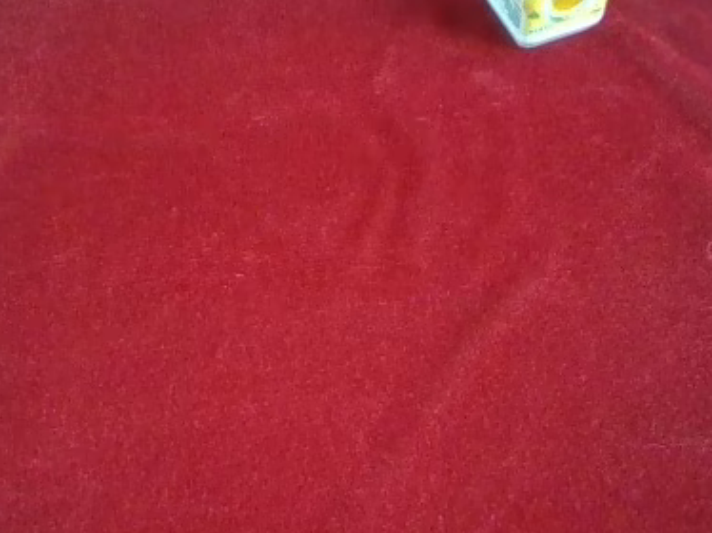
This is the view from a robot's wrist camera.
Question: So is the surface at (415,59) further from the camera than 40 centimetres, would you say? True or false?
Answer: True.

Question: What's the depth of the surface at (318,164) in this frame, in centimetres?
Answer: 48.1 centimetres.

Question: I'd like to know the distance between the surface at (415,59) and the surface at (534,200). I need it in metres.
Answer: 0.091 metres.

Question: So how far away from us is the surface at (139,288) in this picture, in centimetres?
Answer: 44.1 centimetres.

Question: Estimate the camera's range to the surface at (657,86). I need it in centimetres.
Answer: 51.2 centimetres.

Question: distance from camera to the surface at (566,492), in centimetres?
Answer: 39.6 centimetres.

